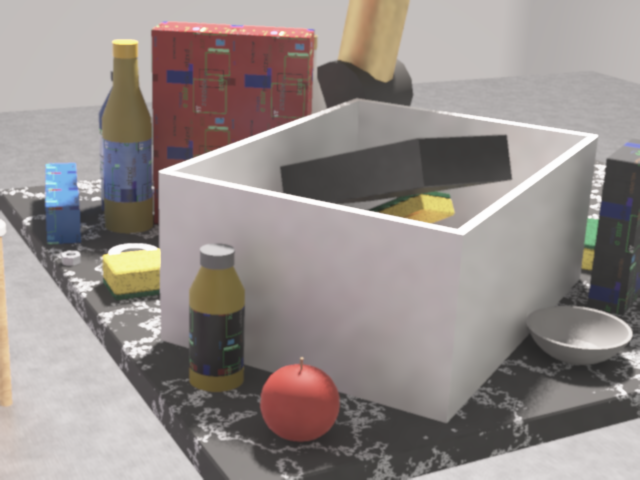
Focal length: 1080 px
[request] Does the camera see the spot at (275, 216) at a greater distance than the box at (62, 204)?
[reply] No
[request] What's the z-distance of the bottle at (127, 147) from the camera? (in feet) Digits only.
[reply] 4.3
[request] What distance is the nut at (71, 258) from the camera at? (in feet) Digits only.
[reply] 4.0
[request] Quick one: depth of the spot at (99, 428)? (in feet) Digits only.
[reply] 8.3
[request] What's the z-distance of the spot at (521, 230) from the camera? (in feet) Digits only.
[reply] 3.3
